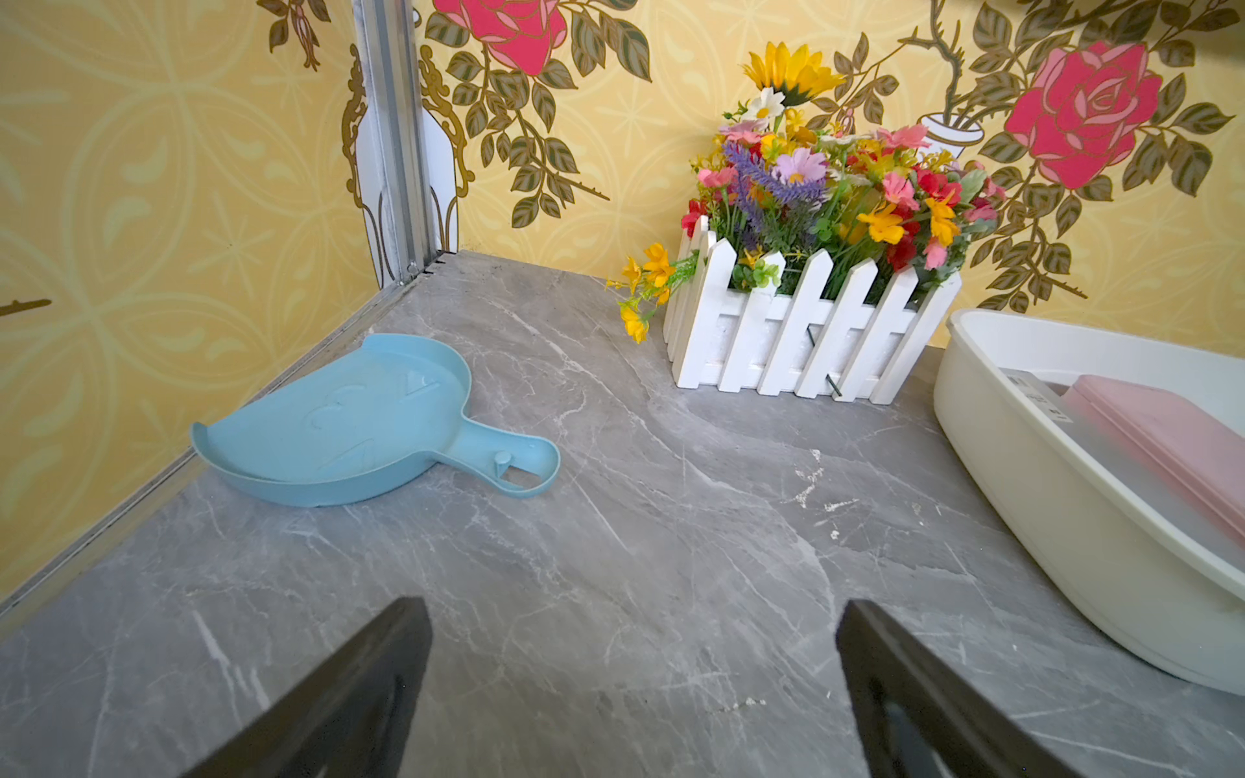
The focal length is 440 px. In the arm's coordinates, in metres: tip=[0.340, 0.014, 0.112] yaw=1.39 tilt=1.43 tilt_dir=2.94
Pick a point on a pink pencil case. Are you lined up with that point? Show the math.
Pink pencil case: pixel (1138, 417)
Where the gripper would land if lowered straight down: below the image
Gap right in the image: about 0.390 m
Gap up in the image: about 0.199 m
Image right, in the arm's axes = (cos(yaw), sin(yaw)) = (cos(1.39), sin(1.39)) = (0.180, 0.984)
Image up, in the arm's axes = (-sin(yaw), cos(yaw)) = (-0.984, 0.180)
Move = gap right * image right + gap up * image up = 0.390 * (0.180, 0.984) + 0.199 * (-0.984, 0.180) = (-0.126, 0.420) m
Goal = tip + move = (0.340, 0.014) + (-0.126, 0.420) = (0.214, 0.434) m
Distance to move = sqrt((-0.126)^2 + 0.420^2) = 0.438 m
Lined up (within 0.02 m)? 0.438 >= 0.02, so no
